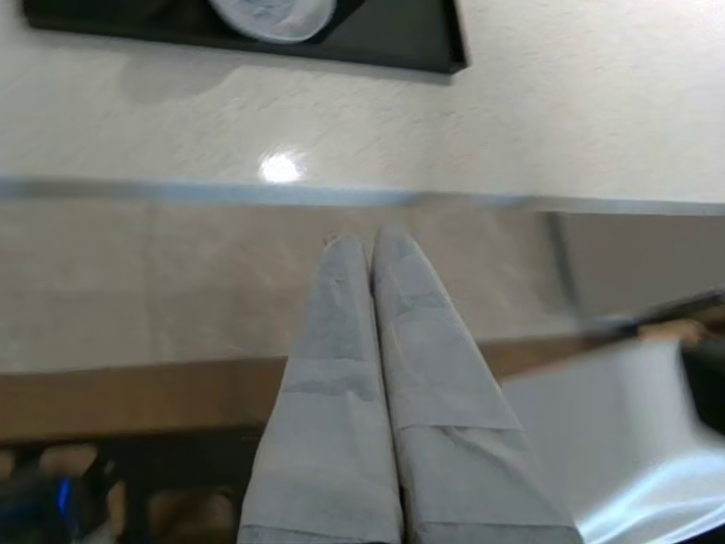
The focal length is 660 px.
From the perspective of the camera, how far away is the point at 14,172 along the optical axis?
411 millimetres

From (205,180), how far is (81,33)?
132mm

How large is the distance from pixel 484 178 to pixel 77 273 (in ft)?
2.90

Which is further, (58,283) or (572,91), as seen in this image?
(58,283)

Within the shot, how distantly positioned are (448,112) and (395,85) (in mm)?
53

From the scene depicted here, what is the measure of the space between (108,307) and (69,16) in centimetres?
83.3

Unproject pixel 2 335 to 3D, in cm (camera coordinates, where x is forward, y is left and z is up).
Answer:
(108.5, 61.2, -10.8)

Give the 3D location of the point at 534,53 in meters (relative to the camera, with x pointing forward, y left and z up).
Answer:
(0.649, -0.160, 0.206)

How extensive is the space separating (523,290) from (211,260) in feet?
2.43

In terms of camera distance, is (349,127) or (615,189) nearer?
(349,127)

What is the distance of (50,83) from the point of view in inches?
17.20

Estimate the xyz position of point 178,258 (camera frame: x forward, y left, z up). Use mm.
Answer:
(1283, 359, 27)

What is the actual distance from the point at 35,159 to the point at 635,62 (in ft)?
1.90

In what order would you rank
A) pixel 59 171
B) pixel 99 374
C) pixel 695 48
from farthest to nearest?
pixel 99 374, pixel 695 48, pixel 59 171

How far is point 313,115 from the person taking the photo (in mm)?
521

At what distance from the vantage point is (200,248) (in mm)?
1310

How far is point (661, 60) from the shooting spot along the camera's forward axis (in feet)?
2.36

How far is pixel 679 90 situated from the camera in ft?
2.35

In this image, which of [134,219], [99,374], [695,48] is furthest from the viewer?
[134,219]

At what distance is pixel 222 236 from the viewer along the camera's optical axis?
1.34m

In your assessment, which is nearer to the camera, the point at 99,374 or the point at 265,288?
the point at 99,374

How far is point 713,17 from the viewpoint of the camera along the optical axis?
0.77 meters

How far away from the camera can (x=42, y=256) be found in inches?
46.33
